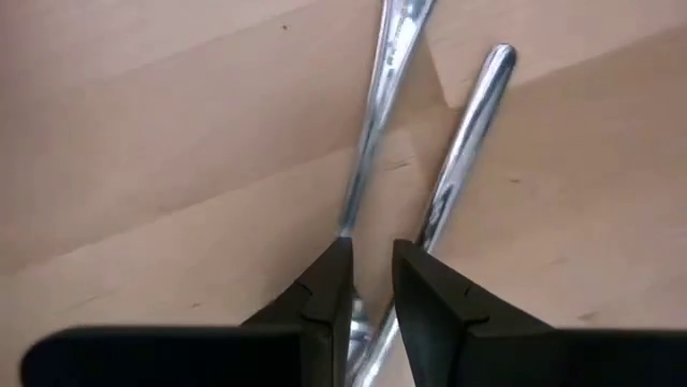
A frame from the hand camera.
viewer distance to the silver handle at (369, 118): 13 centimeters
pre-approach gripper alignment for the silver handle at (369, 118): left 0 centimeters, up 4 centimeters
